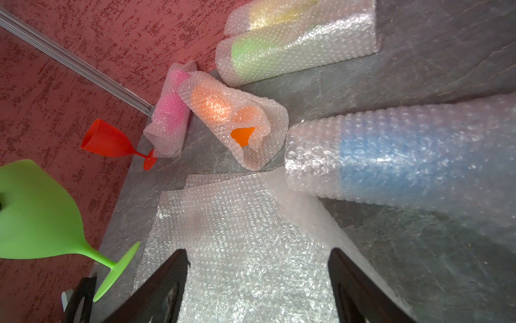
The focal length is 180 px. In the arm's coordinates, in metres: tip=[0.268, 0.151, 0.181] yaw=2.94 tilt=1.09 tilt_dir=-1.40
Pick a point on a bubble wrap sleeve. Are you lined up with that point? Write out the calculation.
Bubble wrap sleeve: at (165, 130)
Spot straight below the gripper: (336, 266)
Gap right in the image ≈ -0.332 m
Gap up in the image ≈ 0.274 m
Image right, in the arm's axes = (cos(yaw), sin(yaw)) = (cos(2.94), sin(2.94)) = (-0.980, 0.200)
Image up, in the arm's axes = (-sin(yaw), cos(yaw)) = (-0.200, -0.980)
Move = gap right × image right + gap up × image up = -0.332 × (-0.980, 0.200) + 0.274 × (-0.200, -0.980) = (0.271, -0.335) m
Target = tip + move = (0.268, 0.151) + (0.271, -0.335) = (0.539, -0.184) m
Length of the move = √(0.271² + (-0.335)²) = 0.431 m
Lined up (within 0.02 m)? 0.431 ≥ 0.02, so no
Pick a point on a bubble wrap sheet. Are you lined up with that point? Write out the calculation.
Bubble wrap sheet: at (332, 34)
Spot straight below the gripper: (336, 266)
Gap right in the image ≈ 0.068 m (measured parallel to the ground, though from here the point appears left of the landing spot)
Gap up in the image ≈ 0.279 m
Image right, in the arm's axes = (cos(yaw), sin(yaw)) = (cos(2.94), sin(2.94)) = (-0.980, 0.200)
Image up, in the arm's axes = (-sin(yaw), cos(yaw)) = (-0.200, -0.980)
Move = gap right × image right + gap up × image up = 0.068 × (-0.980, 0.200) + 0.279 × (-0.200, -0.980) = (-0.122, -0.260) m
Target = tip + move = (0.268, 0.151) + (-0.122, -0.260) = (0.146, -0.109) m
Length of the move = √((-0.122)² + (-0.260)²) = 0.287 m
Lined up (within 0.02 m)? 0.287 ≥ 0.02, so no
